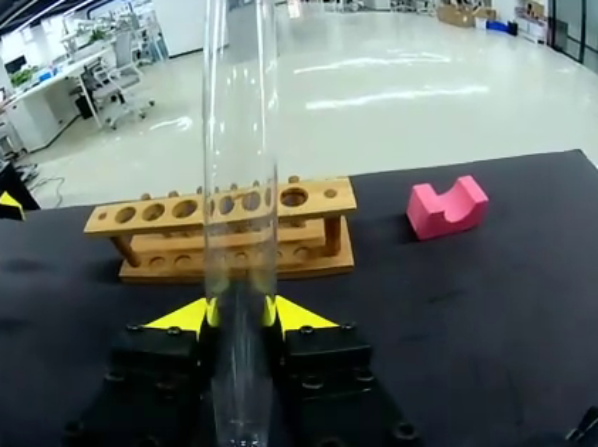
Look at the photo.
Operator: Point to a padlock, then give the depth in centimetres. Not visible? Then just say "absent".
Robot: absent
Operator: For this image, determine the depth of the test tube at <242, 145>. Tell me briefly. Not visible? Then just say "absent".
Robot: Relative to the camera, the test tube at <242, 145> sits at a depth of 8 centimeters.
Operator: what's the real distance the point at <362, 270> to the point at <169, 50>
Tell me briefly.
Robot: As the crow flies, the point at <362, 270> to the point at <169, 50> is 518 centimeters.
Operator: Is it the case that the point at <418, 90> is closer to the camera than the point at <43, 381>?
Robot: No.
